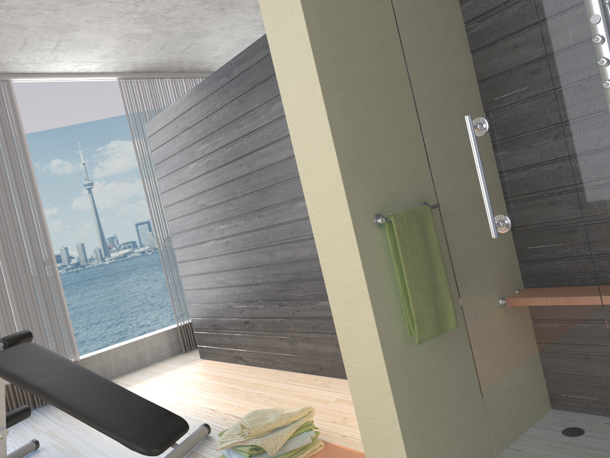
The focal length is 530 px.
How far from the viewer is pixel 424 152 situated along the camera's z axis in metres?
1.91

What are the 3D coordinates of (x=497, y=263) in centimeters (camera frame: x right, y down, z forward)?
(48, 9, 132)

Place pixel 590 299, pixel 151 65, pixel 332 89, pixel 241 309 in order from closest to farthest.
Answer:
pixel 590 299 < pixel 332 89 < pixel 241 309 < pixel 151 65

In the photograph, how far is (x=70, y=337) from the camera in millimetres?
4558

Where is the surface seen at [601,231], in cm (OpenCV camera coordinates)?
(63, 1, 111)

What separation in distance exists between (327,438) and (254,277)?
155 cm

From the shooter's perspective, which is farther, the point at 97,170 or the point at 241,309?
the point at 97,170

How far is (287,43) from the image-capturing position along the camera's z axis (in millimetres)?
1712

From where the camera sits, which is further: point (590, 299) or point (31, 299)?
point (31, 299)

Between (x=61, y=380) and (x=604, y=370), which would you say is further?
(x=61, y=380)

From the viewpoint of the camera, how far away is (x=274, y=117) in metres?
3.25

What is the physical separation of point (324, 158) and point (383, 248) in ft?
1.14

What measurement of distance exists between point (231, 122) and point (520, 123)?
2.68 meters

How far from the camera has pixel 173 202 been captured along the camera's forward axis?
4.54 m

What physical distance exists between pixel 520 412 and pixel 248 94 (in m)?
2.62

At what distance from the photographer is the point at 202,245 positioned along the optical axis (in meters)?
4.29

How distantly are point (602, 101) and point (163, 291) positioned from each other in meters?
33.6

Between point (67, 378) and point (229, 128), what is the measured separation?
1.87 meters

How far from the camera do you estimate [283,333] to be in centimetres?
364

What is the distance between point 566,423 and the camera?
1.26 metres

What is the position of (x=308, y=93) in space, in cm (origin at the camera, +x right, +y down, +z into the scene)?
(1, -43, 168)

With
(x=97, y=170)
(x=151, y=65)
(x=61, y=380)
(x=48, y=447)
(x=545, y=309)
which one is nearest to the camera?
(x=545, y=309)

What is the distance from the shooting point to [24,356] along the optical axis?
9.53 feet
